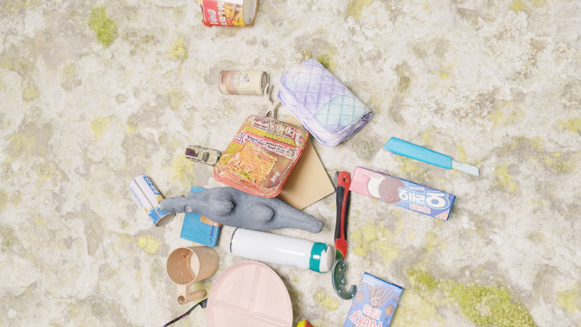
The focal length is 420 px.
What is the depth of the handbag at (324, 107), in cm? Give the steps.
Endpoints: (288, 70), (353, 134)
Physical span ~ 20.1 cm
Apparent span = sqrt((353 - 288)**2 + (134 - 70)**2) = 91 px
Distance from the camera = focal length * physical span / apparent span = 420 * 20.1 / 91 = 92.8 cm
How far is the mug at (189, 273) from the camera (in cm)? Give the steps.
Endpoints: (185, 247), (185, 304)
Physical span ~ 13.0 cm
Apparent span = 304 - 247 = 57 px
Distance from the camera = focal length * physical span / apparent span = 420 * 13.0 / 57 = 95.8 cm
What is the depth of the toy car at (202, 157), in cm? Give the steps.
Endpoints: (185, 151), (219, 159)
Physical span ~ 8.6 cm
Apparent span = sqrt((219 - 185)**2 + (159 - 151)**2) = 35 px
Distance from the camera = focal length * physical span / apparent span = 420 * 8.6 / 35 = 103.2 cm
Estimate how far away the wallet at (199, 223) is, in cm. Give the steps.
Endpoints: (205, 189), (193, 242)
Physical span ~ 13.1 cm
Apparent span = sqrt((205 - 193)**2 + (242 - 189)**2) = 54 px
Distance from the camera = focal length * physical span / apparent span = 420 * 13.1 / 54 = 101.9 cm
